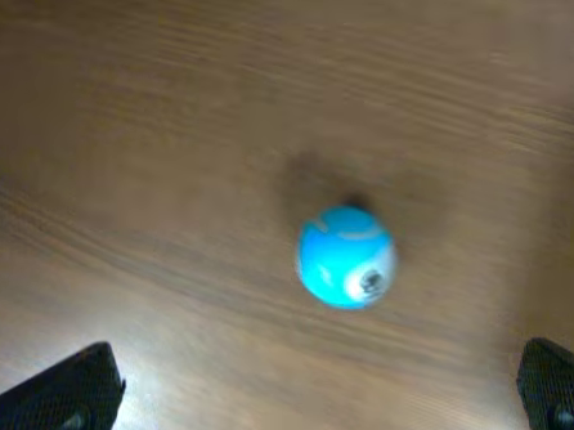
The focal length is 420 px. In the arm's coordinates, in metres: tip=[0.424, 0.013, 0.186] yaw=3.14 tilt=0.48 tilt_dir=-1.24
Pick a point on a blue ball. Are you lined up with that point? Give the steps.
Blue ball: pixel (346, 255)
Where the gripper would land: (366, 274)
Error right in the picture ~ -0.011 m
Error up in the picture ~ 0.011 m
Picture right, in the arm's axes = (cos(yaw), sin(yaw)) = (cos(3.14), sin(3.14)) = (-1.000, 0.002)
Picture up, in the arm's axes = (-sin(yaw), cos(yaw)) = (-0.002, -1.000)
Move = error right * picture right + error up * picture up = -0.011 * (-1.000, 0.002) + 0.011 * (-0.002, -1.000) = (0.011, -0.011) m
New position = tip + move = (0.424, 0.013) + (0.011, -0.011) = (0.435, 0.002) m
Length of the move = sqrt(0.011**2 + (-0.011)**2) = 0.016 m
Lined up (within 0.02 m)? 0.016 < 0.02, so yes
